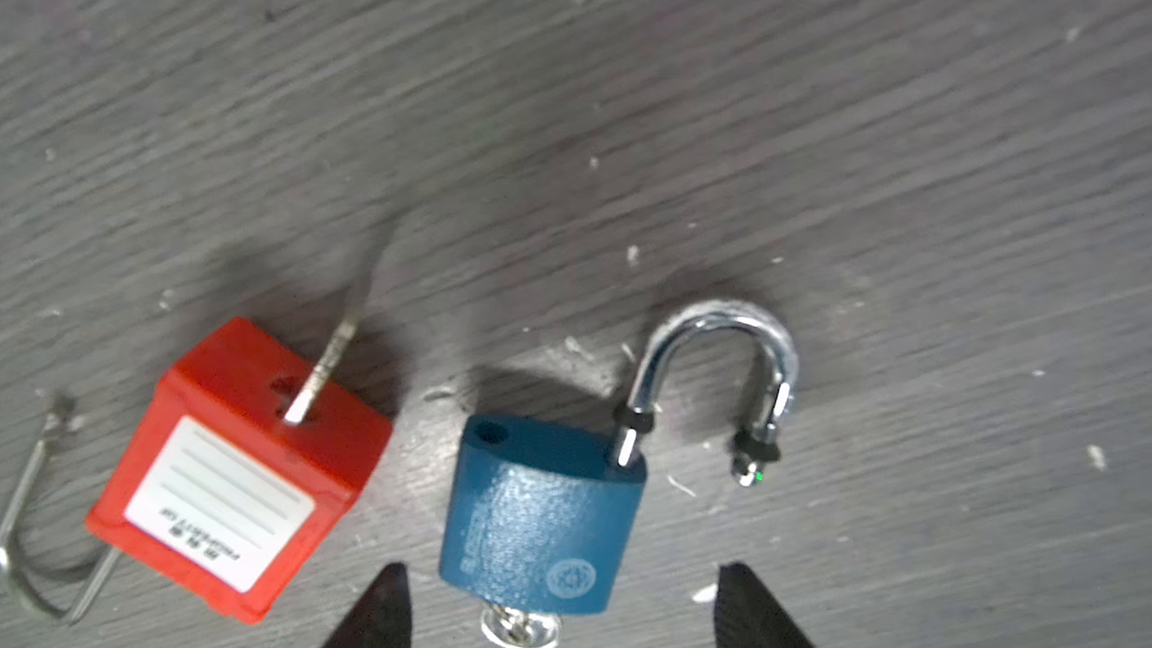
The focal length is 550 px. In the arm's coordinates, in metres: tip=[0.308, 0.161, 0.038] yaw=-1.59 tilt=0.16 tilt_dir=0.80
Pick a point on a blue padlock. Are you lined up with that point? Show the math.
Blue padlock: at (540, 527)
Going straight down, the gripper lands at: (568, 542)
Error right in the picture ~ -0.005 m
Error up in the picture ~ 0.003 m
Picture right, in the arm's axes = (cos(yaw), sin(yaw)) = (cos(-1.59), sin(-1.59)) = (-0.019, -1.000)
Picture up, in the arm's axes = (-sin(yaw), cos(yaw)) = (1.000, -0.019)
Move = error right * picture right + error up * picture up = -0.005 * (-0.019, -1.000) + 0.003 * (1.000, -0.019) = (0.003, 0.005) m
Target = tip + move = (0.308, 0.161) + (0.003, 0.005) = (0.311, 0.166) m
Length of the move = sqrt(0.003**2 + 0.005**2) = 0.006 m
Lined up (within 0.02 m)? 0.006 < 0.02, so yes
